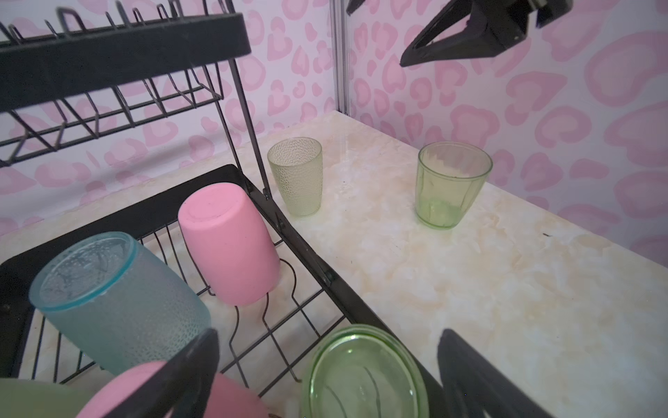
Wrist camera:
After rotating the picture a whole turn, is the frosted teal tumbler located at (116, 296) on the left or right of the frosted whitish tumbler located at (296, 177)? Answer: left
If the camera's view of one object were obstructed by the other after lining them up, which would be doing the obstructing, the frosted teal tumbler located at (116, 296) or the frosted whitish tumbler located at (296, 177)? Answer: the frosted teal tumbler
Suppose a calibration error shifted a marker from the frosted teal tumbler located at (116, 296) to the frosted whitish tumbler located at (296, 177). In which direction is the shift, right or left? Answer: right
When handing tools across in bottom-to-top image order, which of the frosted teal tumbler located at (116, 296) or the frosted whitish tumbler located at (296, 177) passes over last? Answer: the frosted whitish tumbler
Suppose the image is a map with north at the top. Is the frosted whitish tumbler located at (296, 177) north of the frosted teal tumbler located at (116, 296)? Answer: yes
